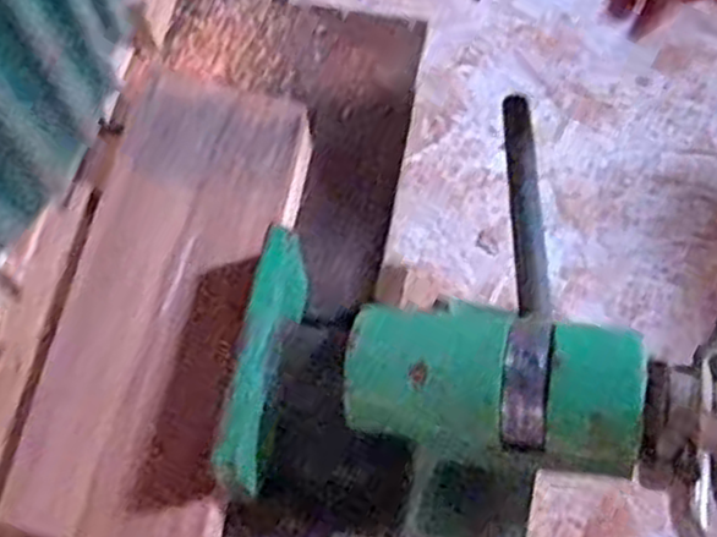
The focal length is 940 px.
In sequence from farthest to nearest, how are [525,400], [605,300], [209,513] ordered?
1. [605,300]
2. [209,513]
3. [525,400]

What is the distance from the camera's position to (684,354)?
1328 mm

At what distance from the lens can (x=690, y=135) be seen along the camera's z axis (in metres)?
1.511

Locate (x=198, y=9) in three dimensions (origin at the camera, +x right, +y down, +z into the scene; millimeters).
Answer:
(-102, -166, 607)

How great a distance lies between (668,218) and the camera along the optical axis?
4.792 feet

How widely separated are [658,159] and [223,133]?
1.143 meters

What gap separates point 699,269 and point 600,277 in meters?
0.149

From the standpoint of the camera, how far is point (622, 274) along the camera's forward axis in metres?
1.427

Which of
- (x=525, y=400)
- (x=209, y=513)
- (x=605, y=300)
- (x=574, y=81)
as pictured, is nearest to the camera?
(x=525, y=400)

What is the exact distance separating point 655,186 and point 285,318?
116.0cm

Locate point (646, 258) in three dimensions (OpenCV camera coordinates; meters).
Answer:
(0.448, -0.015, 1.436)

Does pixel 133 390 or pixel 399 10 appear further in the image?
pixel 399 10

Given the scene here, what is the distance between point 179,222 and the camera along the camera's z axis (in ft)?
1.667

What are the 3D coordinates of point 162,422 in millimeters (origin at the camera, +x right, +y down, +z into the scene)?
(-96, 76, 464)

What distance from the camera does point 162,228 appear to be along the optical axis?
511 mm

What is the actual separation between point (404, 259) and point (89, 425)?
39.81 inches

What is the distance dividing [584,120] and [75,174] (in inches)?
46.83

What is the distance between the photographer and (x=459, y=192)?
1.479 metres

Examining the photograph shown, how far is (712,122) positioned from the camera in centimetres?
151.0

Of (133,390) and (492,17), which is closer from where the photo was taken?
(133,390)

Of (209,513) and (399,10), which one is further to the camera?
(399,10)

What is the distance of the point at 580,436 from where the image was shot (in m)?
0.397

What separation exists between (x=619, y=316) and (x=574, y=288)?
0.264 feet
